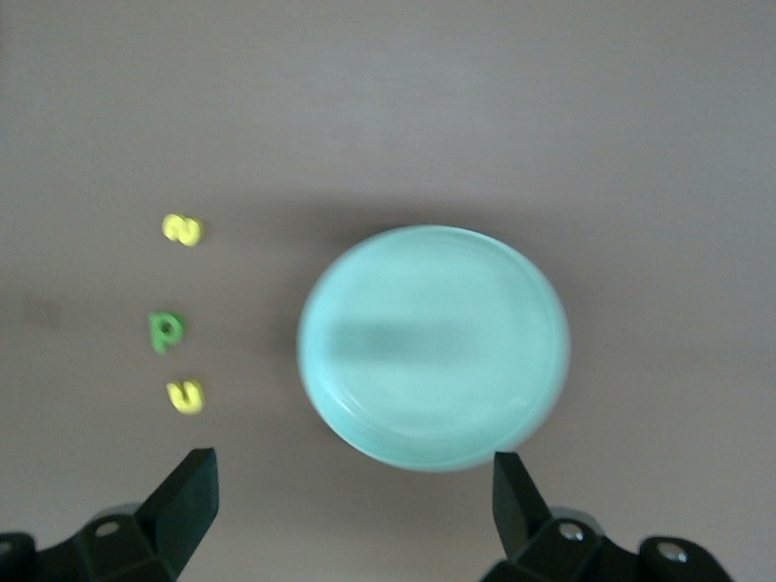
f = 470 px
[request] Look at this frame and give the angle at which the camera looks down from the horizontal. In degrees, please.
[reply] 75
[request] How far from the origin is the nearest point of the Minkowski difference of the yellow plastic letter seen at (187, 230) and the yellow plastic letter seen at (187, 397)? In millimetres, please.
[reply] 112
